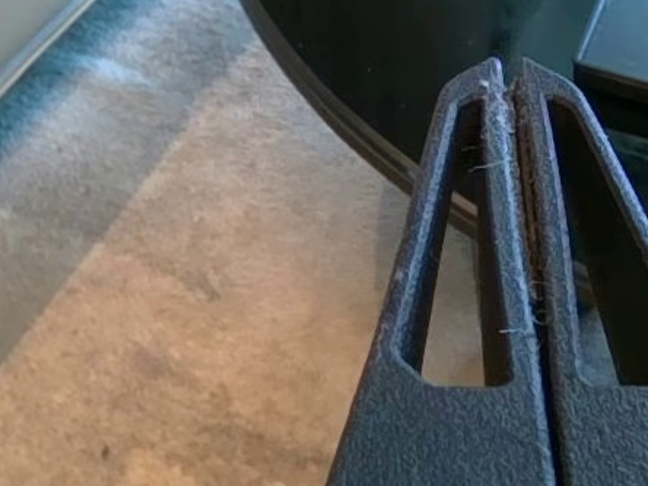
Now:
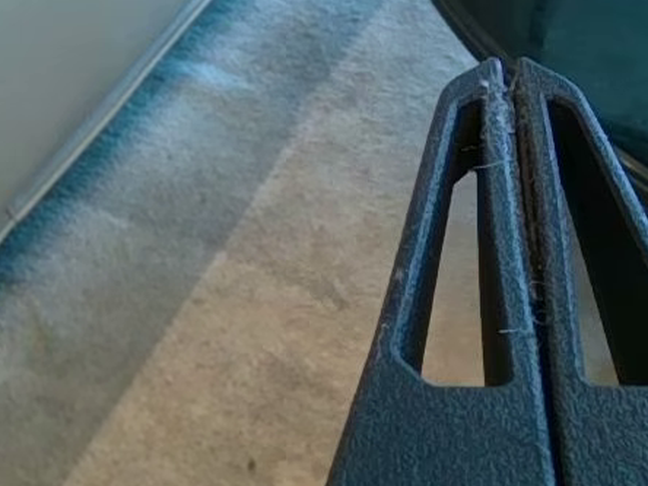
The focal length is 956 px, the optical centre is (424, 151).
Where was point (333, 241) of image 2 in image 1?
[211, 233]
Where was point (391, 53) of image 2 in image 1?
hidden
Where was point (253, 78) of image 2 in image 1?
[151, 72]
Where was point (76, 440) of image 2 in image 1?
out of view
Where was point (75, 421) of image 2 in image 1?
out of view
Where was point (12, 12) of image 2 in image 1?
out of view
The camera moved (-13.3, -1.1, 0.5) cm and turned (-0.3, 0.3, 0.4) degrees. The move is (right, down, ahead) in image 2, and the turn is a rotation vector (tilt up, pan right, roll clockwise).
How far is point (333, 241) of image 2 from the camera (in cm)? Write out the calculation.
Same point in image 1: (211, 233)
Lens distortion: small
Without the rotation = (211, 233) rotated by (0.3, -0.3, -0.4) degrees = (206, 230)
Disparity in x = 206 - 333 = -127 px
Pixels from centre = 206 - 424 = -218 px
Depth = (focal length × move right - pixels from centre × move ahead) / disparity = (956 × (-13.3) - (-218) × 0.5) / (-127) = (-12714.8 - (-109)) / (-127) = -12605.8 / (-127) = 99.3 cm
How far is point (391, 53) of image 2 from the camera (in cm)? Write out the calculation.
Same point in image 1: hidden, so can't triangulate
Depth by eye ≈ 119.4 cm
